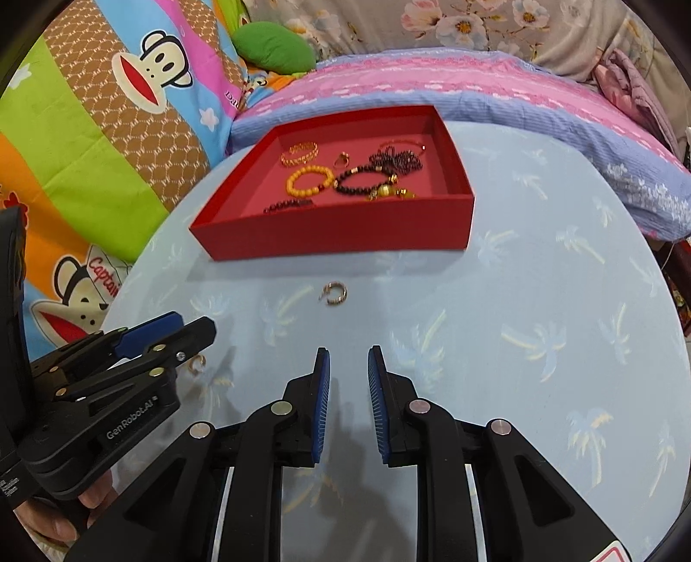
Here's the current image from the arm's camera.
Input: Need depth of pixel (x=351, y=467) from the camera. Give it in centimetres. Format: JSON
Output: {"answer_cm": 12.6}
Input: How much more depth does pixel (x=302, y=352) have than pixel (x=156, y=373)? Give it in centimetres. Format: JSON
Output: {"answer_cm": 9.0}
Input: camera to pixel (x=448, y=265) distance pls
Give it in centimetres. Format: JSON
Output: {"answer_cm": 18.9}
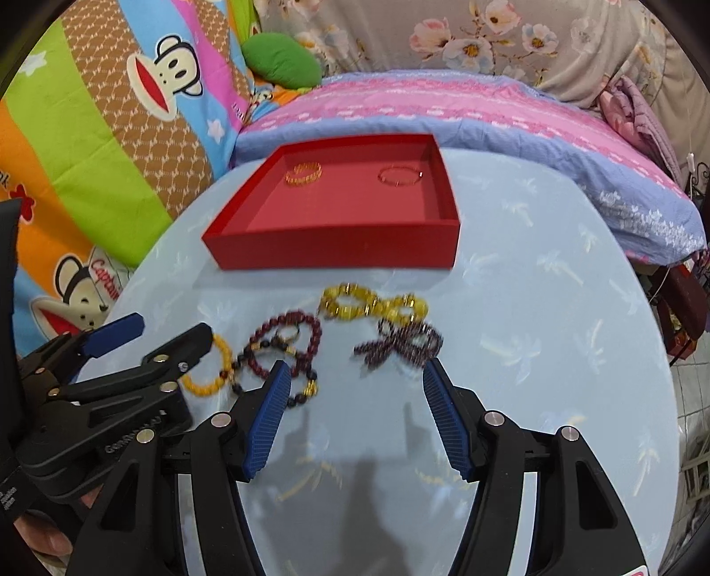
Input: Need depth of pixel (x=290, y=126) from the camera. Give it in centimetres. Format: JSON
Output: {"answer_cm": 49.5}
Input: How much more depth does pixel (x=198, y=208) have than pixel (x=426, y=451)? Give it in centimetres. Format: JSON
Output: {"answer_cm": 24.4}
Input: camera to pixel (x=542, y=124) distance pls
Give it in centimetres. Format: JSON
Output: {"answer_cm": 44.0}
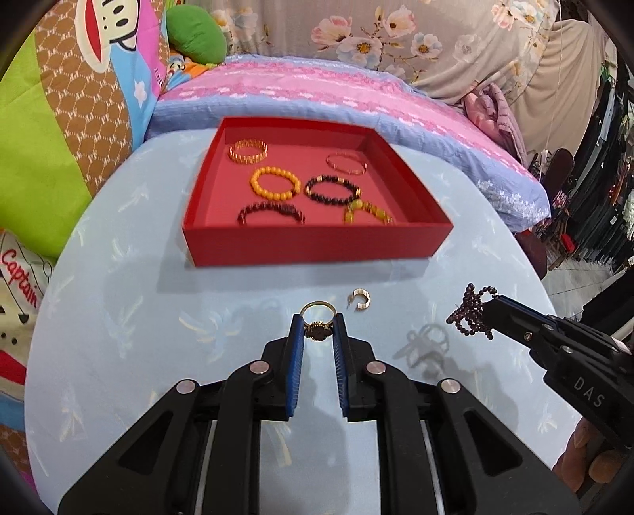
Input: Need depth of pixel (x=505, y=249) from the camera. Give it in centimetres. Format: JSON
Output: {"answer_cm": 29.7}
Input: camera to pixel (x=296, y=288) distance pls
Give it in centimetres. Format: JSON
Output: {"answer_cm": 20.0}
